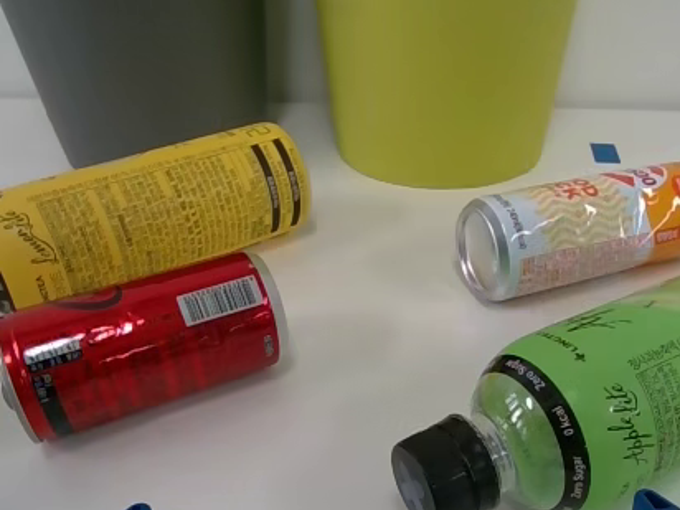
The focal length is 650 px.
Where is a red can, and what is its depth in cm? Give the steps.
Position in the image: (73, 365)
Opposite edges: (125, 284), (156, 403)
Apparent size = √((156 - 125)² + (403 - 284)²) = 123 px
Real size ≈ 4.8 cm
Depth = focal length × real size / apparent size = 650 × 4.8 / 123 = 25.4 cm
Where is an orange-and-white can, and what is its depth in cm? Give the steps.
Position in the image: (543, 236)
Opposite edges: (578, 178), (600, 276)
Apparent size = √((600 - 578)² + (276 - 178)²) = 100 px
Real size ≈ 5.1 cm
Depth = focal length × real size / apparent size = 650 × 5.1 / 100 = 33.1 cm
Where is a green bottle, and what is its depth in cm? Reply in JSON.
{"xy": [606, 405], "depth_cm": 19.5}
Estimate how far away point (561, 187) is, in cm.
32.1
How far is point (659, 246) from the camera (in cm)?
33.1
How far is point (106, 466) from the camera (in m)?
0.251
